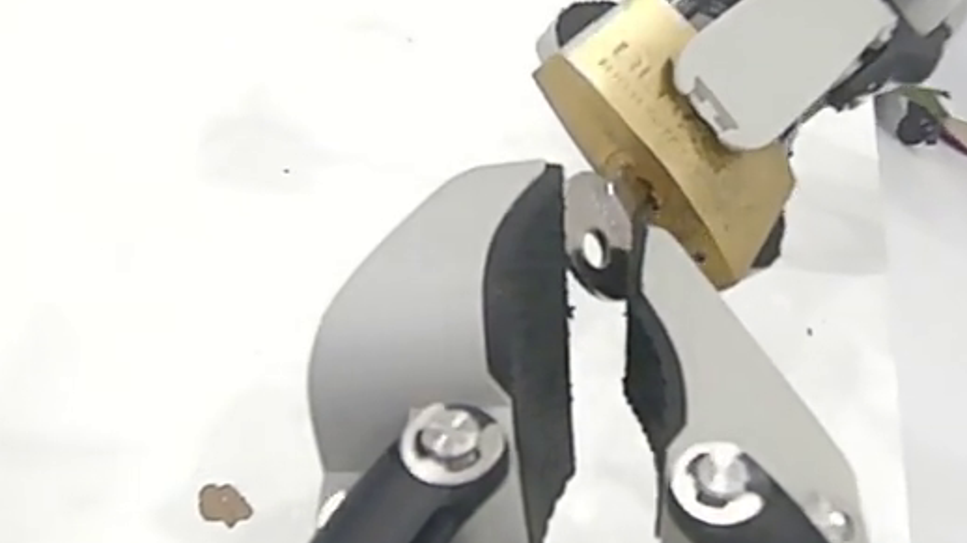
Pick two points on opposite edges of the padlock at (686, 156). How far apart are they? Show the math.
True size: about 4.5 cm
Opposite edges: (589, 26), (758, 252)
Size in the image = sqrt((758 - 589)^2 + (252 - 26)^2) = 282 px
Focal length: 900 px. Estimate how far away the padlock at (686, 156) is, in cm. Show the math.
Distance from the camera = focal length * true size / size in the image = 900 * 4.5 / 282 = 14.4 cm
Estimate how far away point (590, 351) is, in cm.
33.9
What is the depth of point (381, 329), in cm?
9.8
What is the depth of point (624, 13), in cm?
14.3
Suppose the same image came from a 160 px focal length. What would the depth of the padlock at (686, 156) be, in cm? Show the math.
Distance from the camera = focal length * true size / size in the image = 160 * 4.5 / 282 = 2.6 cm
